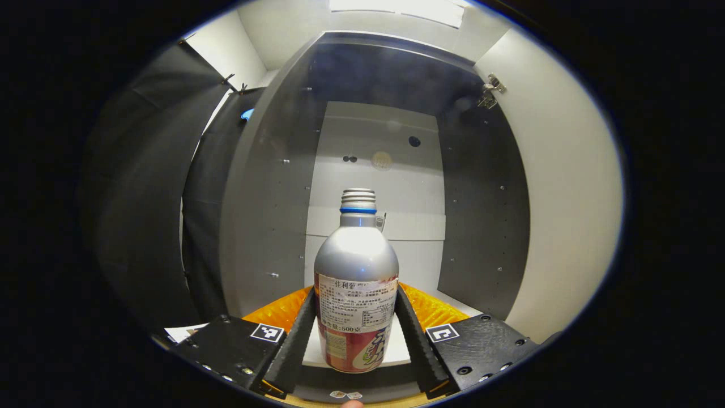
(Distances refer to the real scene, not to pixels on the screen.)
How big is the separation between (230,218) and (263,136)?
9.0 centimetres

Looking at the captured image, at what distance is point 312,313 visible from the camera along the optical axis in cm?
10.4

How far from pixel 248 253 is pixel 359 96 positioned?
499 mm

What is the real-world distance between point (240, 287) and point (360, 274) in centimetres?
10.7

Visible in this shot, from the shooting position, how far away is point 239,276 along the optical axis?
11.2 centimetres

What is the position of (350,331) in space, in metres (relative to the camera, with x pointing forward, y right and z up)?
(0.090, -0.006, -0.093)

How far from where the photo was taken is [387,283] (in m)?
0.097

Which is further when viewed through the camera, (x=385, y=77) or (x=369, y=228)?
(x=385, y=77)

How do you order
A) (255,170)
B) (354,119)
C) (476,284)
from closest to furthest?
(255,170), (476,284), (354,119)

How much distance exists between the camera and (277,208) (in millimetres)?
204

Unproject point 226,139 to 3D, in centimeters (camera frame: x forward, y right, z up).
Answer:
(59.3, -59.4, 32.7)

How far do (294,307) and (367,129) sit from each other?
0.474 metres

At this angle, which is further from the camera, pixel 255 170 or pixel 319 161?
pixel 319 161

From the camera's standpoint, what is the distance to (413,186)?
0.424 meters

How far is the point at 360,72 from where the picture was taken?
1.022ft

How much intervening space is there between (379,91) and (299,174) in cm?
33.8

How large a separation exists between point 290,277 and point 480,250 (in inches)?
13.16

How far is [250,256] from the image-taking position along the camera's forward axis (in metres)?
0.137

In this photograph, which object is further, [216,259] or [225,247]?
[216,259]

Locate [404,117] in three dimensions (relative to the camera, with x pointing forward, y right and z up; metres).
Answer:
(0.477, 0.131, 0.297)

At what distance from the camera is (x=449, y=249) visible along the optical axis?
1.229 feet

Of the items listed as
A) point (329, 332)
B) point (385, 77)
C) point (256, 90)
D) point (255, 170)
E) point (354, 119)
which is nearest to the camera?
point (329, 332)

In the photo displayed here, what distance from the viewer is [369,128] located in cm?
45.4
